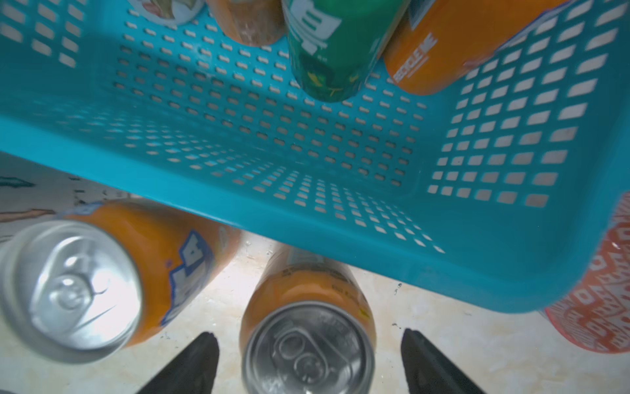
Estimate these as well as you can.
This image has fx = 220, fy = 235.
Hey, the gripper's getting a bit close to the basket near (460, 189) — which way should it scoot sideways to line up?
right
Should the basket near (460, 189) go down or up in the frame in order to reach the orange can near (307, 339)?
down
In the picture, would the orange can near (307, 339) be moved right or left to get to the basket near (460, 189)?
right
